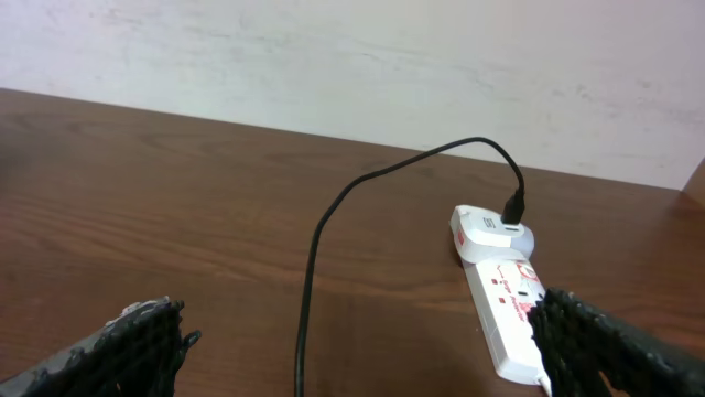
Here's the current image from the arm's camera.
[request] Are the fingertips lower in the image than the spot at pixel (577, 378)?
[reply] No.
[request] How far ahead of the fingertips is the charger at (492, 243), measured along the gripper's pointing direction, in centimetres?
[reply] Approximately 20.6 centimetres.
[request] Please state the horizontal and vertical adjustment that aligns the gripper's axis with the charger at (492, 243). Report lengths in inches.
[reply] It's 5.1 inches right and 4.0 inches down.
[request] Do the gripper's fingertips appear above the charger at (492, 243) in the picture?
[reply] No.
